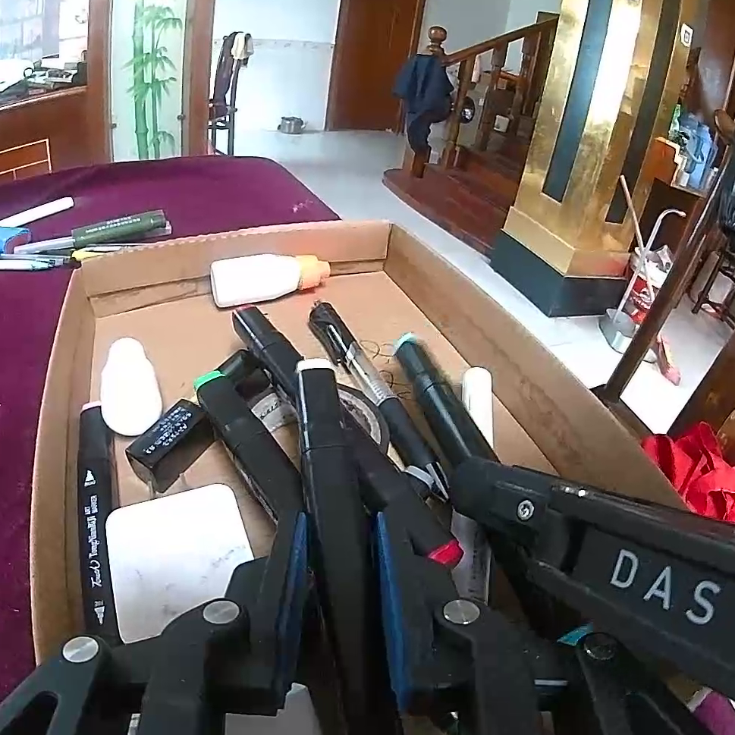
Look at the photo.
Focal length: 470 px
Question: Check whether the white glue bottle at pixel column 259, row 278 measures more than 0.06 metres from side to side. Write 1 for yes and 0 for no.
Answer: 0

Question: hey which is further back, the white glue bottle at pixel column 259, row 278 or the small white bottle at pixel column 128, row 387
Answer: The white glue bottle.

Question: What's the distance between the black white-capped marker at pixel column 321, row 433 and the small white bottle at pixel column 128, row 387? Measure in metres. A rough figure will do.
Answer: 0.09 metres.

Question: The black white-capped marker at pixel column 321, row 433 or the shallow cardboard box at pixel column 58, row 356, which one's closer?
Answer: The black white-capped marker.

